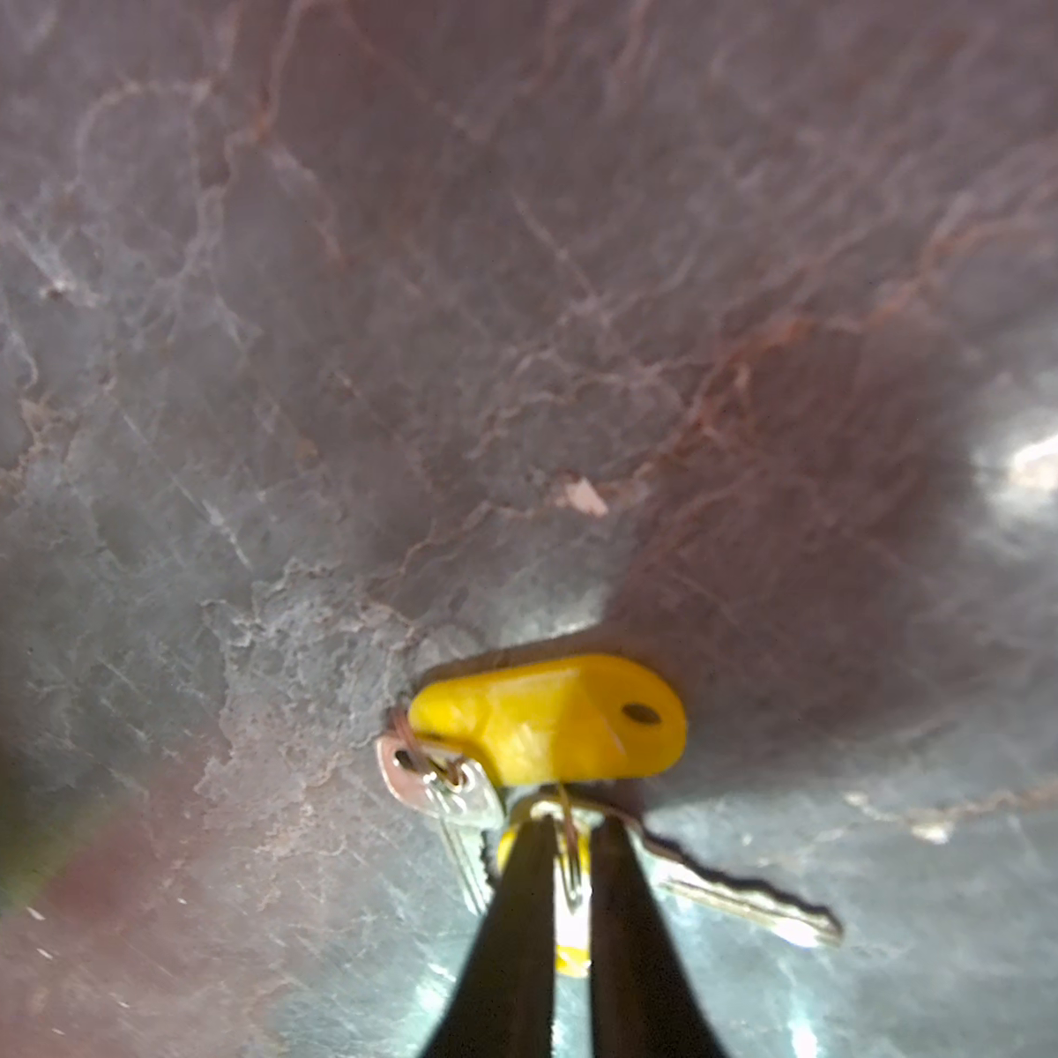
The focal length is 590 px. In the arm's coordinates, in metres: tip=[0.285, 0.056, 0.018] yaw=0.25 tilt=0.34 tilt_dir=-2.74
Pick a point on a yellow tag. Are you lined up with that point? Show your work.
Yellow tag: pixel (583, 718)
Spot straight below the gripper: (580, 818)
Gap right in the picture ≈ 0.001 m
Gap up in the picture ≈ 0.023 m
Picture right, in the arm's axes = (cos(yaw), sin(yaw)) = (cos(0.25), sin(0.25)) = (0.969, 0.247)
Picture up, in the arm's axes = (-sin(yaw), cos(yaw)) = (-0.247, 0.969)
Move = gap right · picture right + gap up · picture up = 0.001 · (0.969, 0.247) + 0.023 · (-0.247, 0.969) = (-0.005, 0.023) m
New position = tip + move = (0.285, 0.056) + (-0.005, 0.023) = (0.280, 0.079) m
Distance to move = √((-0.005)² + 0.023²) = 0.024 m
Lined up (within 0.02 m)? 0.024 ≥ 0.02, so no
